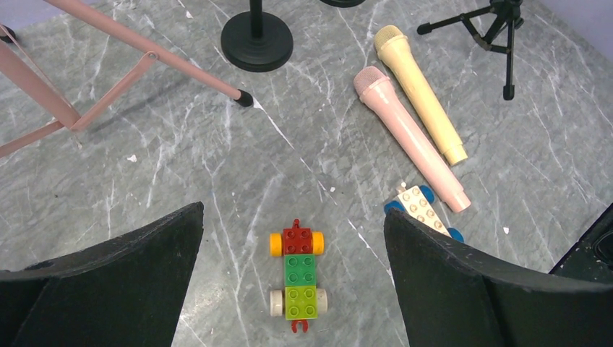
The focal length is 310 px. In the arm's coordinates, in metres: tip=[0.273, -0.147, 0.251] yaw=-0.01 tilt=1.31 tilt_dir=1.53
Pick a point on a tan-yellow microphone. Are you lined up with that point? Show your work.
Tan-yellow microphone: at (392, 47)
Spot straight below the gripper: (277, 272)
Error right in the picture ≈ 0.157 m
Error up in the picture ≈ 0.320 m
Picture right, in the arm's axes = (cos(yaw), sin(yaw)) = (cos(-0.01), sin(-0.01)) = (1.000, -0.010)
Picture up, in the arm's axes = (-sin(yaw), cos(yaw)) = (0.010, 1.000)
Move = error right × picture right + error up × picture up = 0.157 × (1.000, -0.010) + 0.320 × (0.010, 1.000) = (0.160, 0.318) m
Goal = tip + move = (0.273, -0.147) + (0.160, 0.318) = (0.433, 0.171) m
Distance to move = √(0.160² + 0.318²) = 0.356 m
Lined up (within 0.02 m)? 0.356 ≥ 0.02, so no
